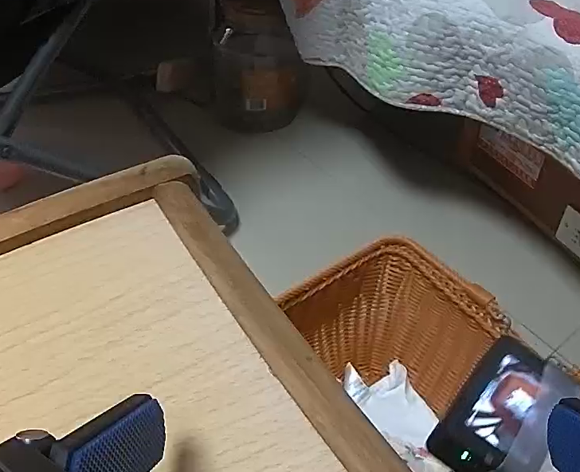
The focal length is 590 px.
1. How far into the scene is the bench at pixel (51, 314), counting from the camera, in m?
Approximately 0.232 meters.
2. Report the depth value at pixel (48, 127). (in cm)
Looks like 128.2 centimeters.
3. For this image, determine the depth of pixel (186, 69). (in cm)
About 135.2 centimeters.
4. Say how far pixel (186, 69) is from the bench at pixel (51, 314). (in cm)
My estimate is 120.5 centimeters.
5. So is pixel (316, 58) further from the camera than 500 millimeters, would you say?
Yes.
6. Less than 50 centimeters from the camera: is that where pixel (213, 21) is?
No.
